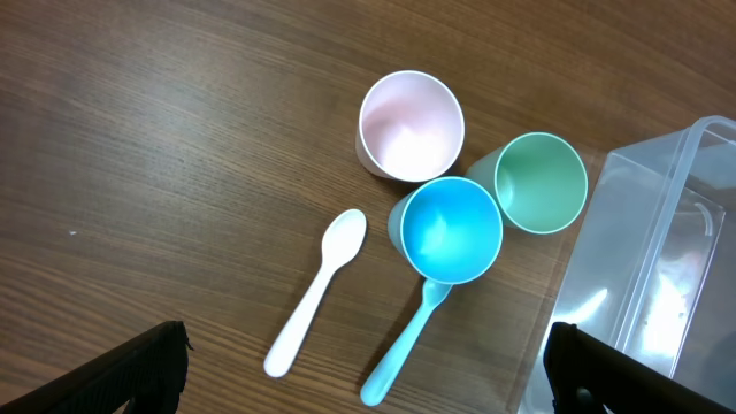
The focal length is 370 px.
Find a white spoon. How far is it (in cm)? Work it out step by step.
Pixel: (343, 237)
Edge pixels: (274, 376), (357, 211)
Span in pixels = sqrt((357 - 274)**2 + (376 - 211)**2) = 185 px
Actual span ~ 15.8 cm
Depth = focal length * actual span / span in pixels = 370 * 15.8 / 185 = 31.6 cm
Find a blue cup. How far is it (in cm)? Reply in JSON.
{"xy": [445, 224], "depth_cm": 33.6}
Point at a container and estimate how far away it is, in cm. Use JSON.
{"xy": [622, 311], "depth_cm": 28.5}
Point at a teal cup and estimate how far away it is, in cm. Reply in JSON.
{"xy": [533, 176], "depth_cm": 33.4}
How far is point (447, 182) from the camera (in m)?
0.268
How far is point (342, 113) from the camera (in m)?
0.337
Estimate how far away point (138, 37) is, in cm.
30.8
